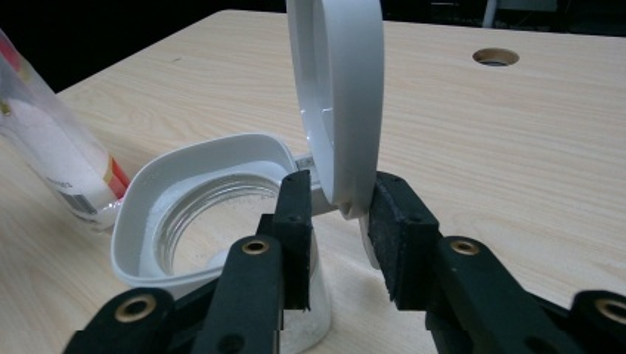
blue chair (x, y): No blue chair in view
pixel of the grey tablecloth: Not in view
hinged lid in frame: YES
